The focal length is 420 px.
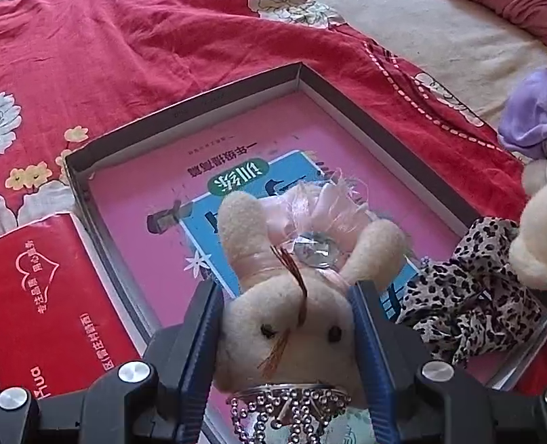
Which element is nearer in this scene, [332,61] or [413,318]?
[413,318]

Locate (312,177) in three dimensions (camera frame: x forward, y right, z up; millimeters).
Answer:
(322, 31, 35)

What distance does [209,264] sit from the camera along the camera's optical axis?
275 mm

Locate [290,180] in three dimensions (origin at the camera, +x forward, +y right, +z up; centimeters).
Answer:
(31.8, 1.3, 3.2)

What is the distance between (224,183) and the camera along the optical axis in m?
0.313

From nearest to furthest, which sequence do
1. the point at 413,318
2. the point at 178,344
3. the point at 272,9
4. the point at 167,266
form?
the point at 178,344 → the point at 413,318 → the point at 167,266 → the point at 272,9

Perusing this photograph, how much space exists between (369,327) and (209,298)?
4.3cm

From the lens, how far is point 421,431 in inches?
2.73

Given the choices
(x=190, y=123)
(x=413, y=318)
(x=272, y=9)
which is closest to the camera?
(x=413, y=318)

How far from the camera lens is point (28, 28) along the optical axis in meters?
0.437

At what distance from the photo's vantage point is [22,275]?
0.171 meters

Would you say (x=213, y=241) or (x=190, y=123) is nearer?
(x=213, y=241)

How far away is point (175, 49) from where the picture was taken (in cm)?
40.9

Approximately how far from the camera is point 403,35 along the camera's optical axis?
0.467 meters

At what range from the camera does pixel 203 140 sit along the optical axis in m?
0.333

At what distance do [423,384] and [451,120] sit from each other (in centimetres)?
33.7

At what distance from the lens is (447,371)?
0.080 metres

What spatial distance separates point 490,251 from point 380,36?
1.085 feet

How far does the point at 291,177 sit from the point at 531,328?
0.208 m

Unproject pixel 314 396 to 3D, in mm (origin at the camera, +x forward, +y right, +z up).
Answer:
(104, 10, -46)

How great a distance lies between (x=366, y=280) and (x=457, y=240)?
20.8cm

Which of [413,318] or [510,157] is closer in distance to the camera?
[413,318]

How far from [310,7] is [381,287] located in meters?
0.476
